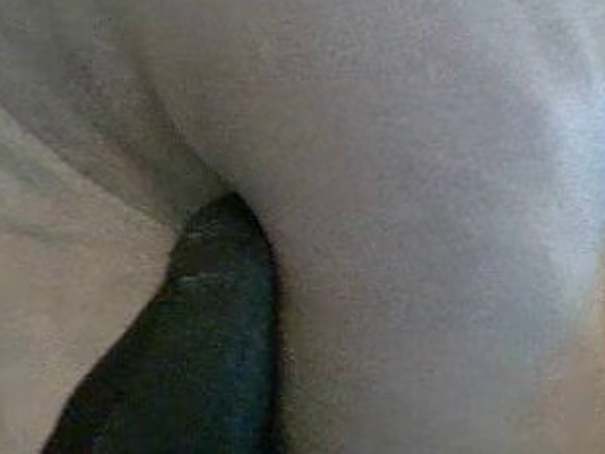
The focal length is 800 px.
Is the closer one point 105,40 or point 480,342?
point 480,342

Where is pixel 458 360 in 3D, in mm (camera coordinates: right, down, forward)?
(14, 12, 73)

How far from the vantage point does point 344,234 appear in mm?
77

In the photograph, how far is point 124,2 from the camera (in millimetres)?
92

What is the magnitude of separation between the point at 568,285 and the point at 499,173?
0.013m

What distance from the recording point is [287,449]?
0.076 meters

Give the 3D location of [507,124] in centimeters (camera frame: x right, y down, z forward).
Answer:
(2.0, -1.0, 7.7)

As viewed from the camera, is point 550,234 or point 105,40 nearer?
point 550,234

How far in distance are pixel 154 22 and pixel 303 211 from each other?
2.8cm

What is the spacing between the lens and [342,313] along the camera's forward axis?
3.00 inches

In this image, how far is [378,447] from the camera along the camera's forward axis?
73 millimetres

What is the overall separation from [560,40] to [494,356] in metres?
0.035

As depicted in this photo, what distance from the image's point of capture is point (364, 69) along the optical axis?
77 mm

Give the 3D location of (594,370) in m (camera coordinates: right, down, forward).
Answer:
(0.028, 0.014, 0.075)

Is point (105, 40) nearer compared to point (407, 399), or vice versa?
point (407, 399)

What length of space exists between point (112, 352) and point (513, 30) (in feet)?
0.162

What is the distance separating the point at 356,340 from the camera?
0.075 metres

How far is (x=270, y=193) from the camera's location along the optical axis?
0.082 metres

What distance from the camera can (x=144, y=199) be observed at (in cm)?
10.4

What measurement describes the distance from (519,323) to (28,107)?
0.073m
